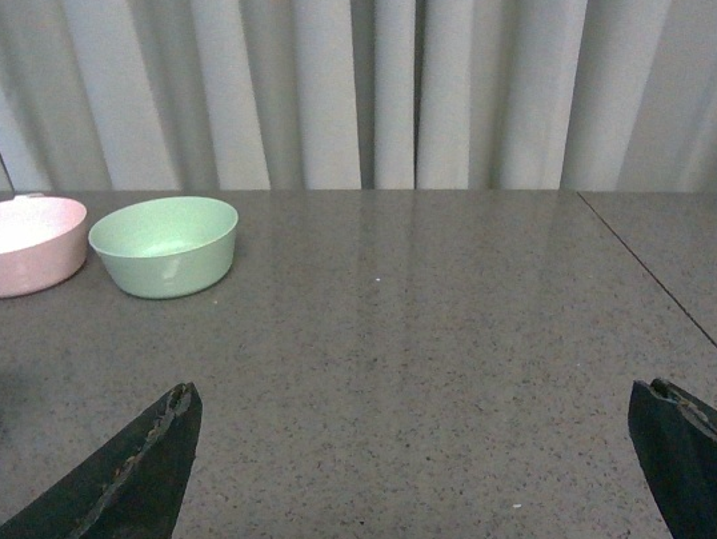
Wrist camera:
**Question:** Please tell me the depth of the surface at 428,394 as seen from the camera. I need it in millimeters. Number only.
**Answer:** 326

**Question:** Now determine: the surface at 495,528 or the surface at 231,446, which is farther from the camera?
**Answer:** surface at 231,446

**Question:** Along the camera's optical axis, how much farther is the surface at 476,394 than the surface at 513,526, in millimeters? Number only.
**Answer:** 79

